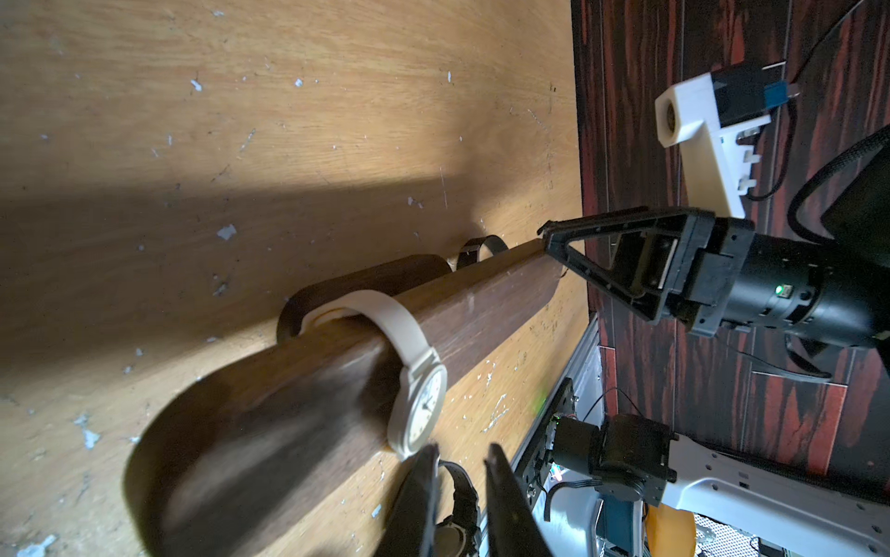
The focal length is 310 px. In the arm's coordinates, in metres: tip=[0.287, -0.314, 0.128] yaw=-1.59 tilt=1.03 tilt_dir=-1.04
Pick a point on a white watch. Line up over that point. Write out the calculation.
White watch: pixel (418, 404)
Spot straight below the gripper: (401, 437)
Gap right in the picture ≈ 0.002 m
Gap up in the picture ≈ 0.011 m
Picture right, in the arm's axes = (cos(yaw), sin(yaw)) = (cos(-1.59), sin(-1.59)) = (-0.019, -1.000)
Picture up, in the arm's axes = (-sin(yaw), cos(yaw)) = (1.000, -0.019)
Move = gap right × picture right + gap up × picture up = 0.002 × (-0.019, -1.000) + 0.011 × (1.000, -0.019) = (0.011, -0.002) m
Target = tip + move = (0.287, -0.314) + (0.011, -0.002) = (0.298, -0.316) m
Length of the move = √(0.011² + (-0.002)²) = 0.011 m
Lined up to begin with (within 0.02 m)? 0.011 < 0.02, so yes
